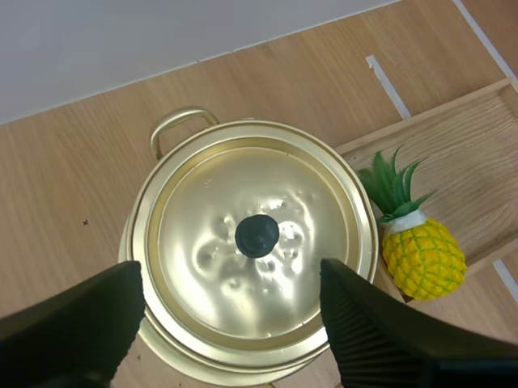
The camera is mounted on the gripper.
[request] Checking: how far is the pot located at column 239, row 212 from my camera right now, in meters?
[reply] 0.220 m from the camera.
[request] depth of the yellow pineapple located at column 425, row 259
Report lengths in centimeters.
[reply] About 24.3 cm.
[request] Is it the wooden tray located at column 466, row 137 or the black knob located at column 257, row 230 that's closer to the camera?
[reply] The black knob is nearer.
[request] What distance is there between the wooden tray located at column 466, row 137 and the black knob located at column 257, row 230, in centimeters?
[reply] It comes to 28.7 cm.
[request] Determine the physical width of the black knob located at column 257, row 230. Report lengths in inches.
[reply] Roughly 1.1 in.
